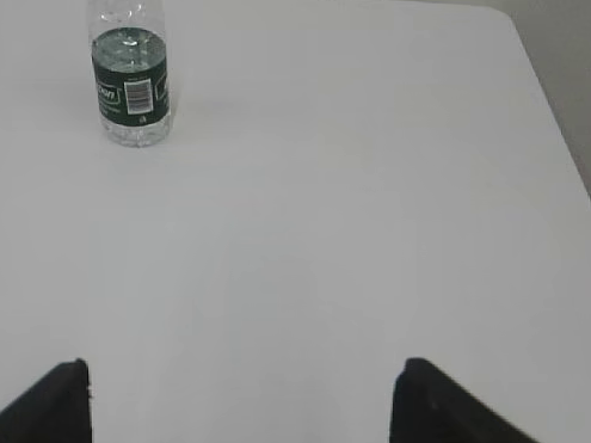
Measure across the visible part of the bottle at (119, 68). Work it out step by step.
Actual size ~ 5.4 cm
Edges: (93, 71), (168, 63)
Size in the image = sqrt((168 - 93)**2 + (71 - 63)**2) = 75 px
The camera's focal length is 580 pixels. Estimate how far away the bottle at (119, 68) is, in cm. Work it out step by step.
Depth = focal length * actual size / size in the image = 580 * 5.4 / 75 = 41.8 cm
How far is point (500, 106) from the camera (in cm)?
52.7
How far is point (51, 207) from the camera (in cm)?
42.4
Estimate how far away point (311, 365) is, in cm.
35.7
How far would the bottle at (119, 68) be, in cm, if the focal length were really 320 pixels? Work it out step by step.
Depth = focal length * actual size / size in the image = 320 * 5.4 / 75 = 23.0 cm
